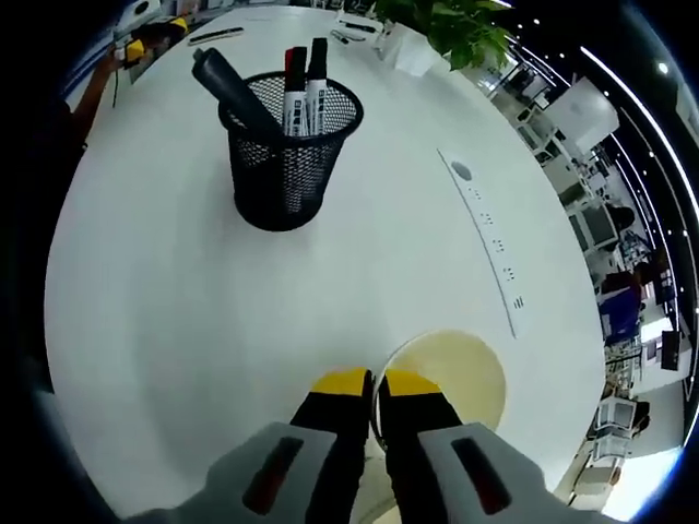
Tell me if pixel (x=232, y=436) is nearer to the camera than 300 millimeters. Yes or no?

yes

Does pixel (x=262, y=404) lie beyond 310 millimeters of the camera? Yes or no?

no

So how far away from us is pixel (x=425, y=319) in this picture? No need to be exact. Tell me briefly.

About 200 millimeters.

